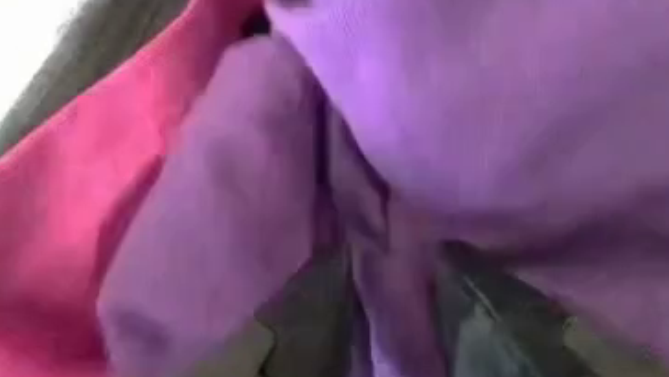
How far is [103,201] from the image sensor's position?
0.364ft

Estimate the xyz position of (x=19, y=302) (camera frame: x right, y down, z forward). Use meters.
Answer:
(-0.056, 0.020, 0.107)

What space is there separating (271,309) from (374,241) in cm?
3.3

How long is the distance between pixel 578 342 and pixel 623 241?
40 millimetres

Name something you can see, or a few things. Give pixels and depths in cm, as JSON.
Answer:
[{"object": "purple towel", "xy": [526, 70], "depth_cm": 9.6}, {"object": "magenta towel", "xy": [30, 254], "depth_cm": 10.7}]

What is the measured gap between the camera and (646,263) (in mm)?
100

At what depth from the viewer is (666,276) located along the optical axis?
0.10 m

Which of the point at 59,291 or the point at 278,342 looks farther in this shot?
the point at 59,291

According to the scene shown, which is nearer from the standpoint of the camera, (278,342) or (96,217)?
(278,342)

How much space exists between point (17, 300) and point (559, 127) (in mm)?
98

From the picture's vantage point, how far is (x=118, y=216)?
0.367 ft

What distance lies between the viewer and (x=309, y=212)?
10.9 cm

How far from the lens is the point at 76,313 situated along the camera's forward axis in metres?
0.11

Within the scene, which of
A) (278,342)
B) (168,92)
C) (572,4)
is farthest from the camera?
(168,92)

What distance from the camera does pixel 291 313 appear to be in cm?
7.5

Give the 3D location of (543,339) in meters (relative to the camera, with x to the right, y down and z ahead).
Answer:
(0.024, 0.017, 0.069)

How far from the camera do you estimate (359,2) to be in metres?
0.10
